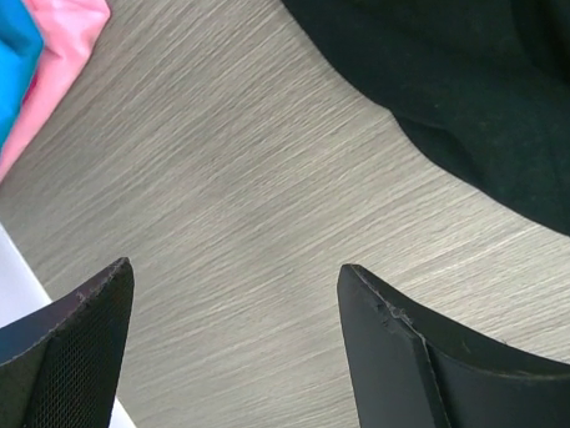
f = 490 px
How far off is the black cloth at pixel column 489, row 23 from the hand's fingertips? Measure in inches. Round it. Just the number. 8
